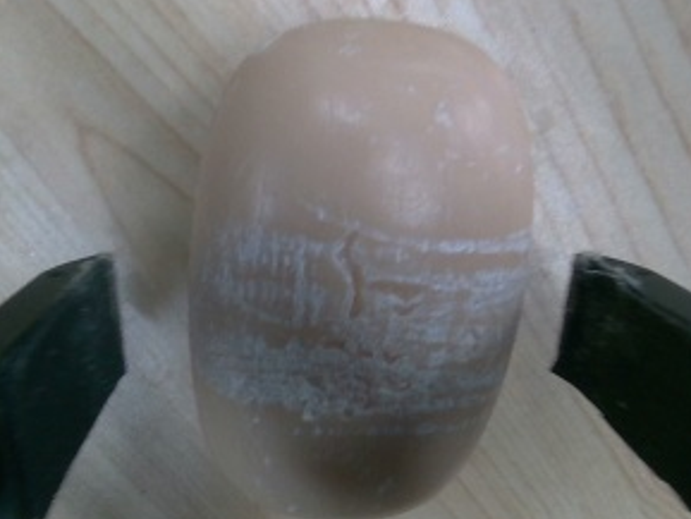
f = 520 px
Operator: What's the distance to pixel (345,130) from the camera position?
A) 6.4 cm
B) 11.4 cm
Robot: A)
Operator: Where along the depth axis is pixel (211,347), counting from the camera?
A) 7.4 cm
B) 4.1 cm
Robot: A)
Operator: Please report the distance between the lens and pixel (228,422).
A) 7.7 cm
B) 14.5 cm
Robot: A)
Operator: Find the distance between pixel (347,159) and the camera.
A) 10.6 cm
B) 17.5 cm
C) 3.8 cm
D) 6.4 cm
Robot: D)
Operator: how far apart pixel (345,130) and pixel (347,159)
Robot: 0.4 cm
